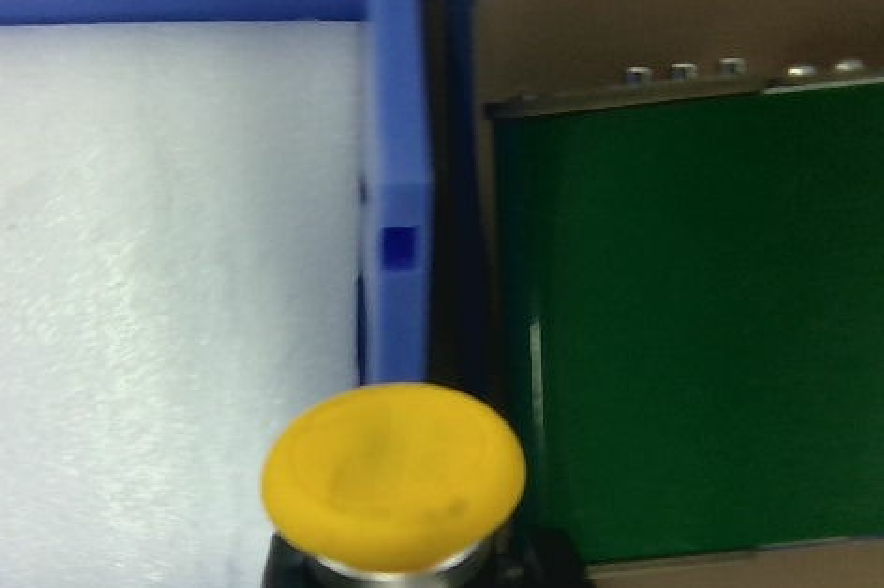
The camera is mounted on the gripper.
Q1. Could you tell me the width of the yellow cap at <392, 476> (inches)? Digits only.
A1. 1.7

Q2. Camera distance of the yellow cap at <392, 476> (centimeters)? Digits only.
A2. 14.2

